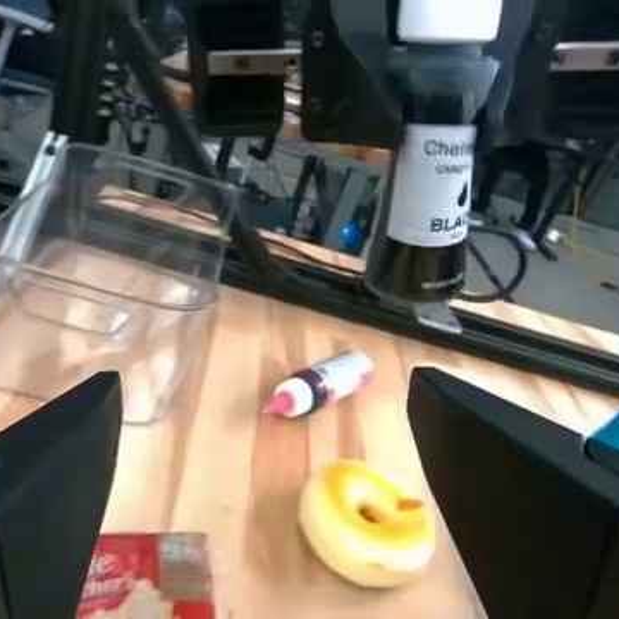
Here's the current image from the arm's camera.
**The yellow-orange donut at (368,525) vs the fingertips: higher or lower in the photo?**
In the photo, the yellow-orange donut at (368,525) appears lower than the fingertips.

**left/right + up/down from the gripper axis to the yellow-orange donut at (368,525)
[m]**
Move 0.072 metres to the right and 0.179 metres down.

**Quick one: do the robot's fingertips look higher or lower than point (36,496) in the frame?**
In the frame, the robot's fingertips appear higher than point (36,496).

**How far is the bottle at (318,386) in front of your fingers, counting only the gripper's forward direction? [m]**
About 0.290 metres.

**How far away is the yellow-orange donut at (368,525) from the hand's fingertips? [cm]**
About 25.4 centimetres straight-line.

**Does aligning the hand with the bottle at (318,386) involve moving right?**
Yes

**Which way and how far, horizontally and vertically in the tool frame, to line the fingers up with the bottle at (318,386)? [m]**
The in-plane displacement from the gripper axis to the bottle at (318,386) amounts to 0.060 metres to the right and 0.156 metres down.

